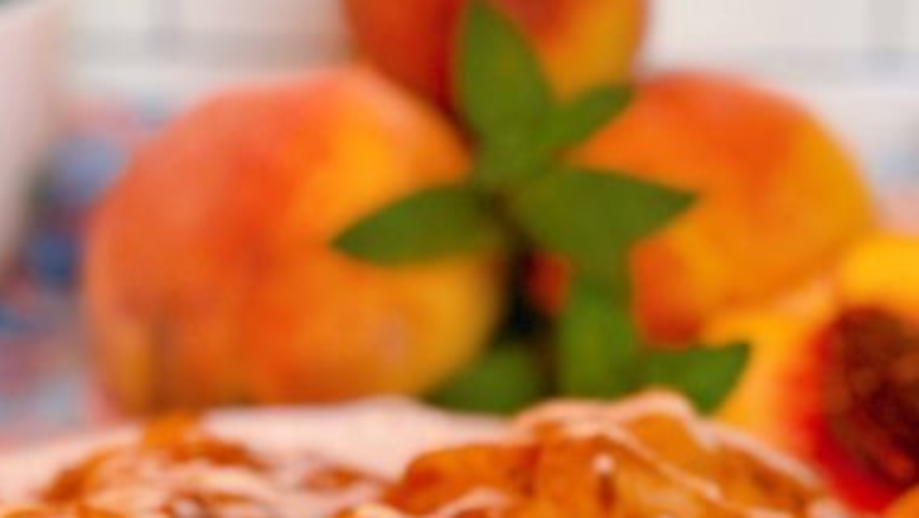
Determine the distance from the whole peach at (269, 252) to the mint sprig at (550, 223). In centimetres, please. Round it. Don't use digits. five centimetres
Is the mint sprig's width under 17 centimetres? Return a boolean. true
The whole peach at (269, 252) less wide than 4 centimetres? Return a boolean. false
